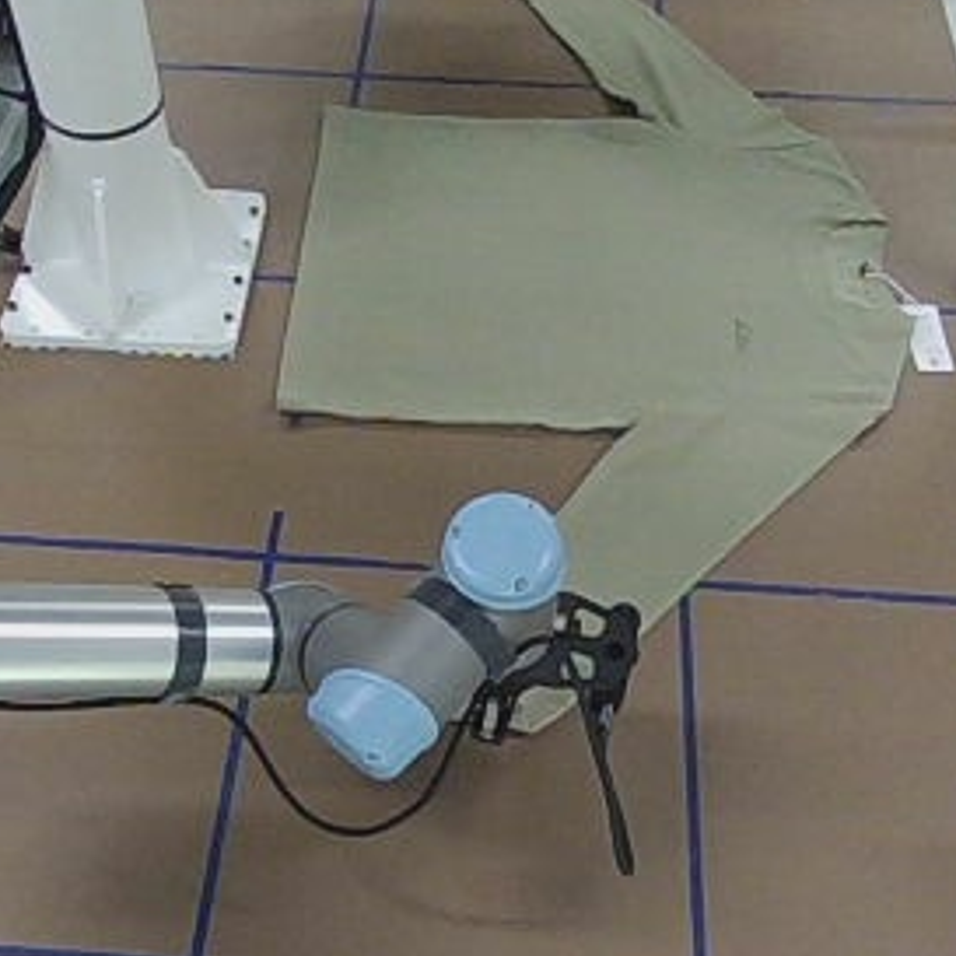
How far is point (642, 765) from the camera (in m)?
1.13
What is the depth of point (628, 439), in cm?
132.4
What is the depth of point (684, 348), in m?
1.42
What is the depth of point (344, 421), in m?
1.35
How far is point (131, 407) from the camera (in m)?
1.36
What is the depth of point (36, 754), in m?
1.13
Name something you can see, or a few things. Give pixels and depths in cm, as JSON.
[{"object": "white paper price tag", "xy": [929, 344], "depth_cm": 141.9}]
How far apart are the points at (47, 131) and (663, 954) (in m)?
0.99
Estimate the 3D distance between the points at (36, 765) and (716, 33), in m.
1.35
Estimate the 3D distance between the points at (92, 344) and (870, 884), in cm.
95.7
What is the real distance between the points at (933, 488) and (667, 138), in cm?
60.4
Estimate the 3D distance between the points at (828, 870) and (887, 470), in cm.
45.5
